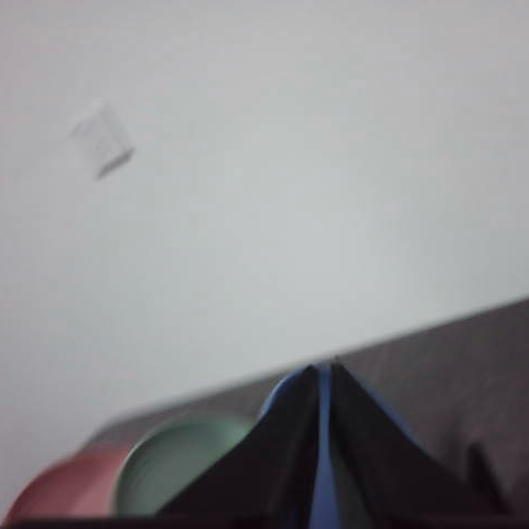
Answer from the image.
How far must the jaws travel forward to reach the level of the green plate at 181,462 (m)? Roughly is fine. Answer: 0.26
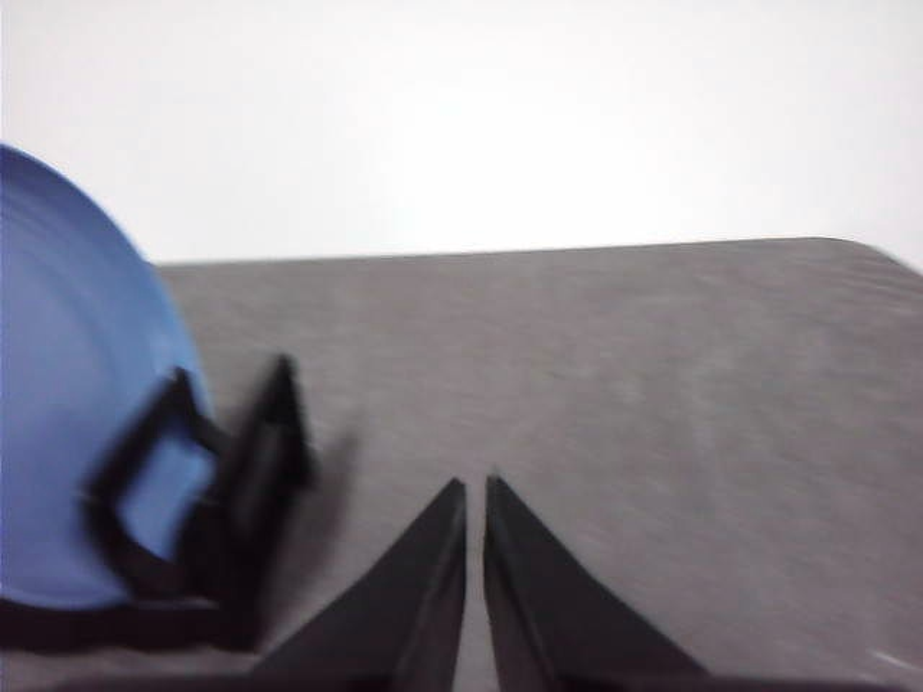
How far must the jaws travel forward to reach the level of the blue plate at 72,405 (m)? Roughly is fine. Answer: 0.17
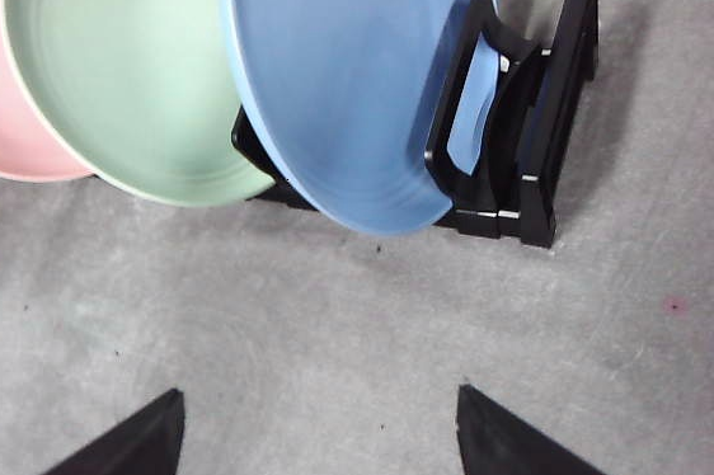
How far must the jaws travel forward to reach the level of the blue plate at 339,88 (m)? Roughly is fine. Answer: 0.19
